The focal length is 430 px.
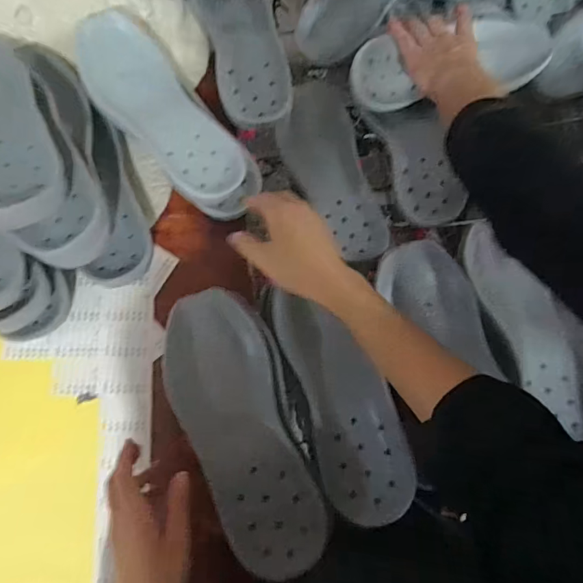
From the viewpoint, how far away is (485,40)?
0.626 m

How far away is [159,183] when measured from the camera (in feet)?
1.830

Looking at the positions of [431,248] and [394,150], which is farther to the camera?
[394,150]

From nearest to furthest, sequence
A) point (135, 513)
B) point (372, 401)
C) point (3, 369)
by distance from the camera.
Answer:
point (135, 513), point (372, 401), point (3, 369)

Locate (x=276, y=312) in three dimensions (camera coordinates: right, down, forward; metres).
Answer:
(-0.021, 0.027, 0.528)

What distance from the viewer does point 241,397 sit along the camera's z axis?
18.17 inches

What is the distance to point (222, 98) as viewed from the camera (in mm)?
579

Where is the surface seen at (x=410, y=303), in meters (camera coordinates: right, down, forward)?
(0.140, 0.016, 0.526)

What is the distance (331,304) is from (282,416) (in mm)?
164

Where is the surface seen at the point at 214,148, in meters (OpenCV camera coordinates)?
(-0.098, -0.174, 0.533)

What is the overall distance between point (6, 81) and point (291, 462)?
506 millimetres

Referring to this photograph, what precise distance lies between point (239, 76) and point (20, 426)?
1.786 feet

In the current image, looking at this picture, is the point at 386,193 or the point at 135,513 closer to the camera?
the point at 135,513

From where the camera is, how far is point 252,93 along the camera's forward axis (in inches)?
22.99

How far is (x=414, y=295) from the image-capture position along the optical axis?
527mm

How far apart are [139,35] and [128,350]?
0.383 m

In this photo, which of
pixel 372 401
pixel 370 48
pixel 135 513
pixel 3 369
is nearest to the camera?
pixel 135 513

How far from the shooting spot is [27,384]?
0.531 metres

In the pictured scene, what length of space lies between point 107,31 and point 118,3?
8.7 centimetres

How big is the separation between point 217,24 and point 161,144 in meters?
0.212

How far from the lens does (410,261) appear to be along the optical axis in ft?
1.737

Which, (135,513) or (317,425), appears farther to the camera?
(317,425)

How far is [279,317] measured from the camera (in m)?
0.527
